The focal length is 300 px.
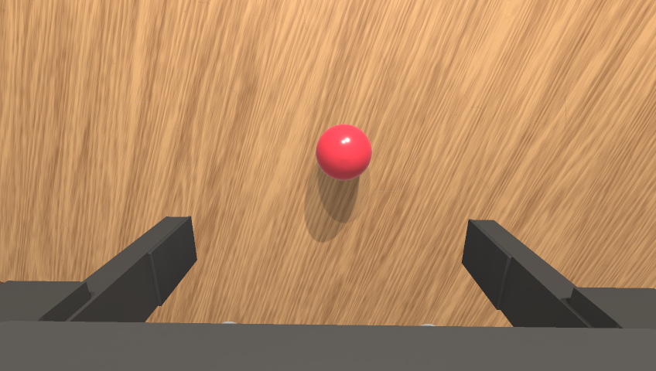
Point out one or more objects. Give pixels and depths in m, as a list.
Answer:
- ball (343, 152): 0.196 m

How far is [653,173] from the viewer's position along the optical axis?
0.780 feet

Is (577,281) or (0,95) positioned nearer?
(0,95)

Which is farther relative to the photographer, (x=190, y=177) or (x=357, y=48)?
(x=190, y=177)

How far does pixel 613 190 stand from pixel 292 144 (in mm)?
257

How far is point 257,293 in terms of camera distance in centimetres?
27.3

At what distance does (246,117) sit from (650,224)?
0.338 m

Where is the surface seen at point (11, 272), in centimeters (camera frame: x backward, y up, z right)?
(-27.0, -7.7, -28.1)

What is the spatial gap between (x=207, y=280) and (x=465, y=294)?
23.0 cm

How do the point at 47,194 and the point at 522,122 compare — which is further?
the point at 47,194

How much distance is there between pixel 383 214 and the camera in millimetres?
250

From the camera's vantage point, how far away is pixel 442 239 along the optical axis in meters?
0.256

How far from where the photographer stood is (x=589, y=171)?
9.36 inches

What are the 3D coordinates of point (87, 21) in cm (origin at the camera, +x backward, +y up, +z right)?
(-21.1, 11.4, -16.7)

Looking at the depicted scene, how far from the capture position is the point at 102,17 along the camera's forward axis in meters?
0.210

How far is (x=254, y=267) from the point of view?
0.266 m

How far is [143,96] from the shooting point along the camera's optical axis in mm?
225

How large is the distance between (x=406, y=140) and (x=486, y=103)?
2.48 inches
